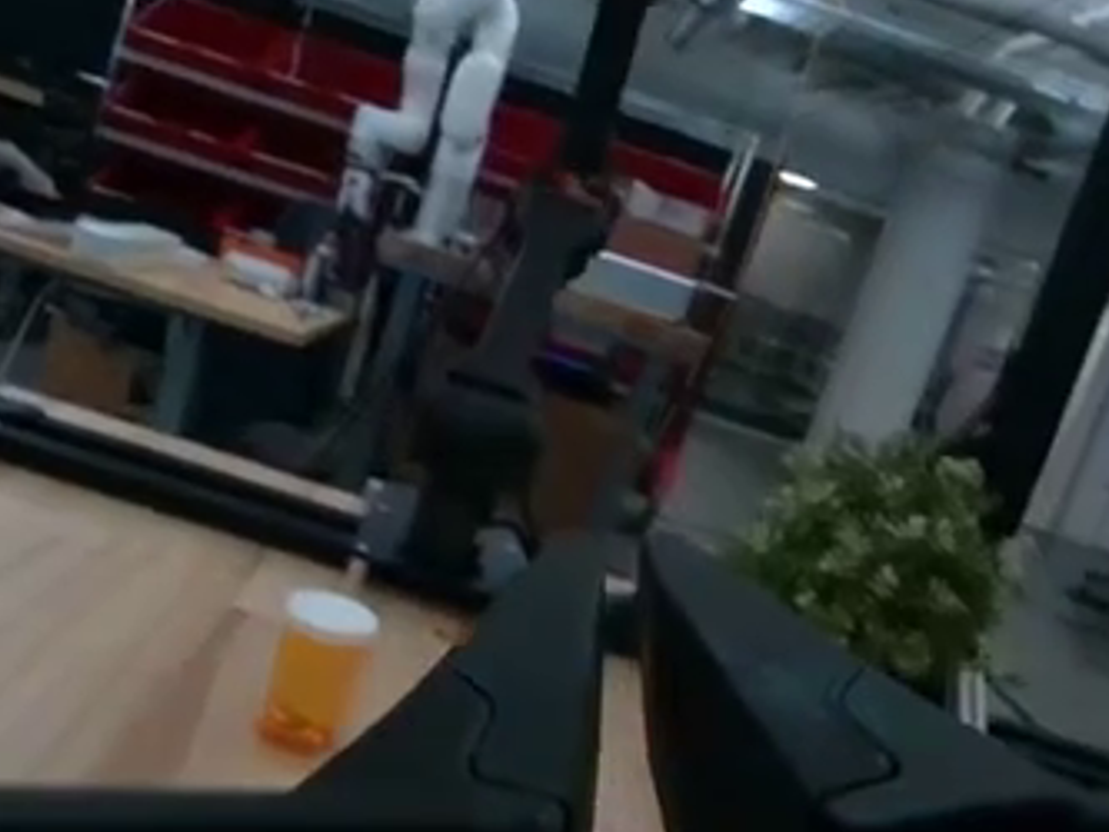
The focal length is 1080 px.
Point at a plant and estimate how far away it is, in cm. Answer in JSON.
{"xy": [894, 557], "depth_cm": 61.7}
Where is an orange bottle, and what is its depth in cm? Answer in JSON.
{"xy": [321, 667], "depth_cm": 50.9}
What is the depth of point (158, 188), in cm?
495.2
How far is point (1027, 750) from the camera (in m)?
0.82
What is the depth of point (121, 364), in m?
3.66
